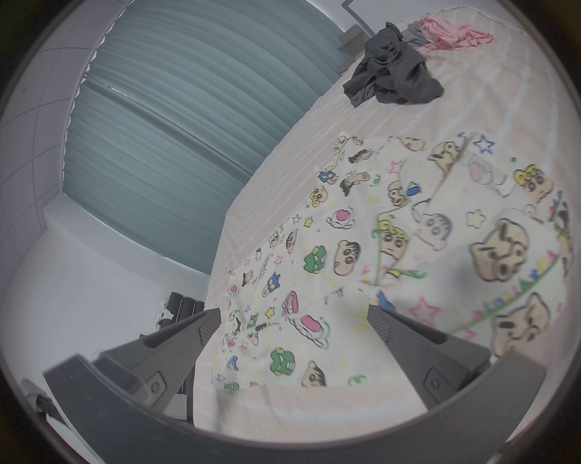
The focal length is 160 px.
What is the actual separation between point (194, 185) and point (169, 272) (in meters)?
1.271

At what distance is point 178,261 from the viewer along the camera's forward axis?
6.401 feet

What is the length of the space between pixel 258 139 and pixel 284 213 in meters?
1.194

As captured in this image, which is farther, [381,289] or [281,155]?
[281,155]

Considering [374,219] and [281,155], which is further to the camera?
[281,155]

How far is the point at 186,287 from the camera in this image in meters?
1.838

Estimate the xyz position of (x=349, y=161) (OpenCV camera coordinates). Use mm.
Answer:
(117, -139, 284)

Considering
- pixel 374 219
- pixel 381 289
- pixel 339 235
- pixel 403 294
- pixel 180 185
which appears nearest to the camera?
pixel 403 294

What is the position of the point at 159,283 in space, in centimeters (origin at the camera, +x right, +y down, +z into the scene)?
(-166.9, 65.3, 157.7)

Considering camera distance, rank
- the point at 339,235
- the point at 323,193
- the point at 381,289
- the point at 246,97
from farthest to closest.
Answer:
the point at 246,97, the point at 323,193, the point at 339,235, the point at 381,289

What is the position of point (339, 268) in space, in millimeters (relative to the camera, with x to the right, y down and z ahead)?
(65, 48, 201)

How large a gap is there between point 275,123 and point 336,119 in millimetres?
991

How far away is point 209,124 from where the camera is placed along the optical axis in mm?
1103

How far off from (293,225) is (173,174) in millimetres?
1608

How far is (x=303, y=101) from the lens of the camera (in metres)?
1.141

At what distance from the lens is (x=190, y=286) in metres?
1.897

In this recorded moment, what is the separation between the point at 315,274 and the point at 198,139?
1.553 meters

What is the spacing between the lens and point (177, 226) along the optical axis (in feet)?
5.405

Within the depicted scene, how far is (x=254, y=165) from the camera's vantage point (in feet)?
4.658

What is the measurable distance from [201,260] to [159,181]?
1.221 m

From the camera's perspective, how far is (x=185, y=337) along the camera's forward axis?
5.4 cm

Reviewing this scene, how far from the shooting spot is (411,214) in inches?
6.05

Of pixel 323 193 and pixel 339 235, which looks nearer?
pixel 339 235
